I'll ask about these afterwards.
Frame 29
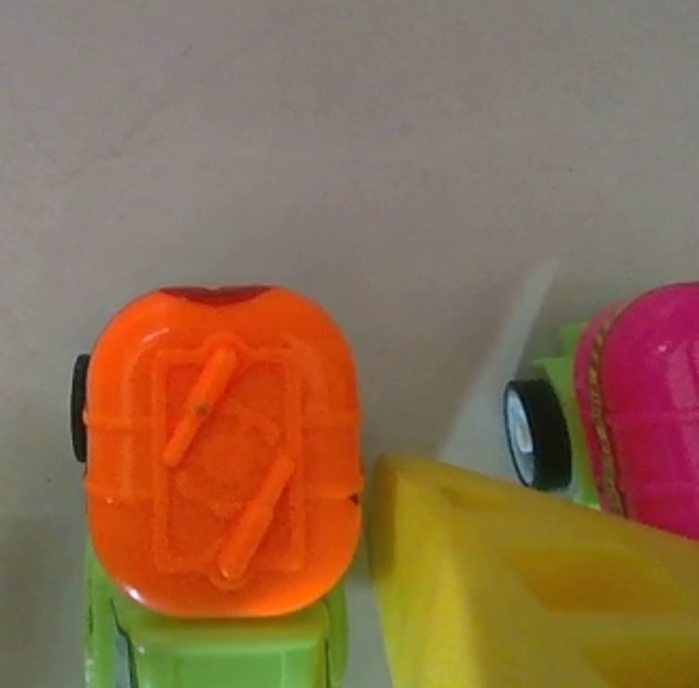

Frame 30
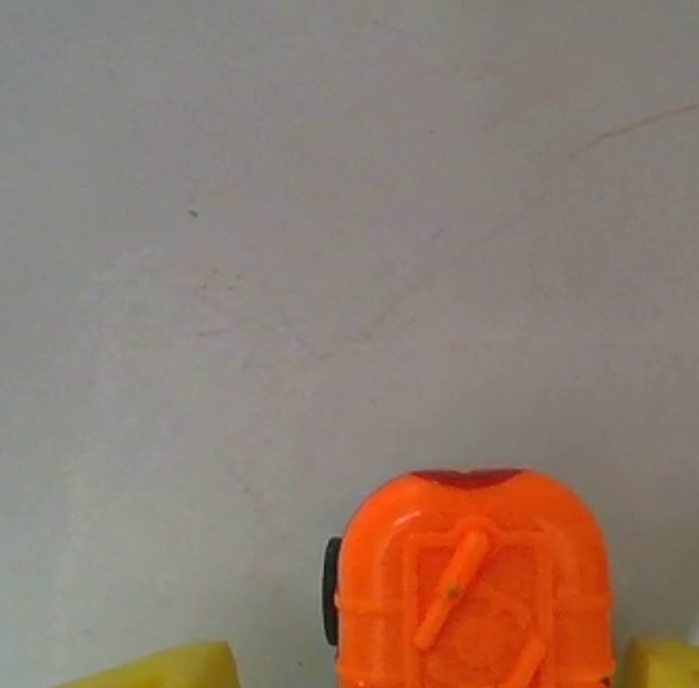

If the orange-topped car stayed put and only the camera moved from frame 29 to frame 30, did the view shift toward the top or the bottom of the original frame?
the top

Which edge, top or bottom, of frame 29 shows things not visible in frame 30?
bottom

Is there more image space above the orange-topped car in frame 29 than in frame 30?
no

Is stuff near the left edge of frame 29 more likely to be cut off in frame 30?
no

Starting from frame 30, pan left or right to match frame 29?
right

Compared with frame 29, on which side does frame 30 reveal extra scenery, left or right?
left

